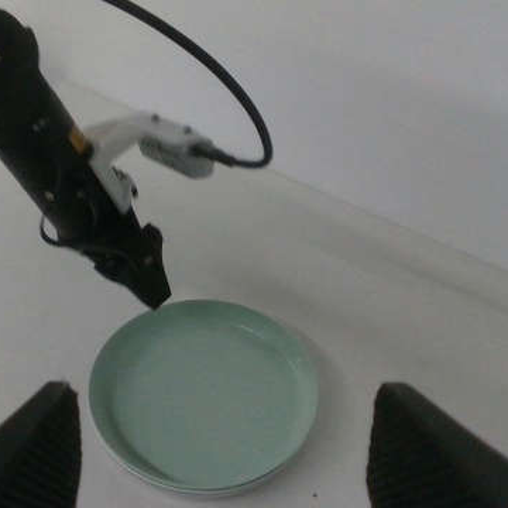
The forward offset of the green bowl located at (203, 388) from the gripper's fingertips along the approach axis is 37.1 cm.
